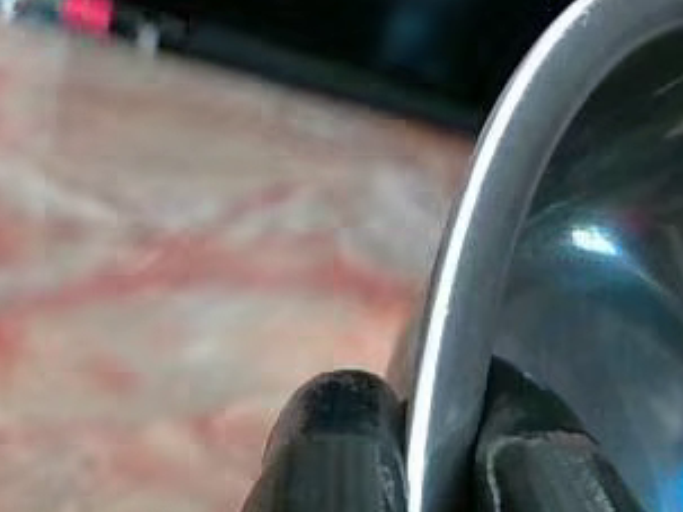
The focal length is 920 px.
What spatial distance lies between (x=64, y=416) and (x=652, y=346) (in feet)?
0.805

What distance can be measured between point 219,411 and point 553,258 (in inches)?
9.91

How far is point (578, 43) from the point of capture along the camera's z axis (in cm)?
10.2

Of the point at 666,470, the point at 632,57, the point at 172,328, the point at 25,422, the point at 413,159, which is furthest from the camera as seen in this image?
the point at 413,159

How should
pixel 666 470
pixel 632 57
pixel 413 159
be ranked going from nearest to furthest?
pixel 632 57 < pixel 666 470 < pixel 413 159

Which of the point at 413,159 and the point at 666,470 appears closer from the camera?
the point at 666,470

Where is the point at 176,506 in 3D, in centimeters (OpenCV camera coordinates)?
(-5.9, 8.9, 31.8)

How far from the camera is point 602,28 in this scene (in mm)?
106

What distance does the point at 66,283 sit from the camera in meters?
0.433

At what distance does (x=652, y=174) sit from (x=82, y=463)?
23.8cm

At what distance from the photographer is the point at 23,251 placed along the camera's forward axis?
450 millimetres

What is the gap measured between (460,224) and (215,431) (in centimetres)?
29.6

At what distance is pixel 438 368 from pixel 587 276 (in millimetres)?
87

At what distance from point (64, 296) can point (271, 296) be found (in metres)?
0.112

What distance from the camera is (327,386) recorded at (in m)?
0.082

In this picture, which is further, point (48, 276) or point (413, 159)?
point (413, 159)

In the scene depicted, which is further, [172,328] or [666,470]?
[172,328]

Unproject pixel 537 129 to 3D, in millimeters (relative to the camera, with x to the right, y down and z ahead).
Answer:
(20, -13, 94)

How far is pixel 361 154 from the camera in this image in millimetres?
800

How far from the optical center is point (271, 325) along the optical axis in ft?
1.505

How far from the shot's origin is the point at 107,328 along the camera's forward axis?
410 millimetres

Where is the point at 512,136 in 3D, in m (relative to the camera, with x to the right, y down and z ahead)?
(0.017, -0.012, 0.092)

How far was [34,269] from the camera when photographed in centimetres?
43.7
